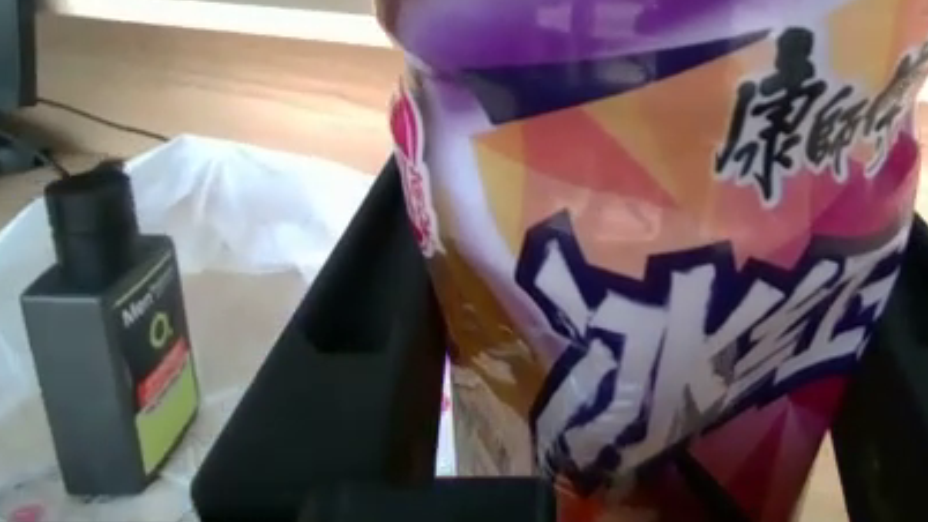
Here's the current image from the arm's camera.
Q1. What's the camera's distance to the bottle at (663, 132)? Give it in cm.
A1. around 6.4 centimeters

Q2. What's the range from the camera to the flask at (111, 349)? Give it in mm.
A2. around 302 millimeters

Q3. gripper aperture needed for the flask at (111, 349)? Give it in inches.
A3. around 2.6 inches

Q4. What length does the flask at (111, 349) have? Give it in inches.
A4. around 5.5 inches

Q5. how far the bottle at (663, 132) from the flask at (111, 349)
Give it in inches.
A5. around 12.5 inches

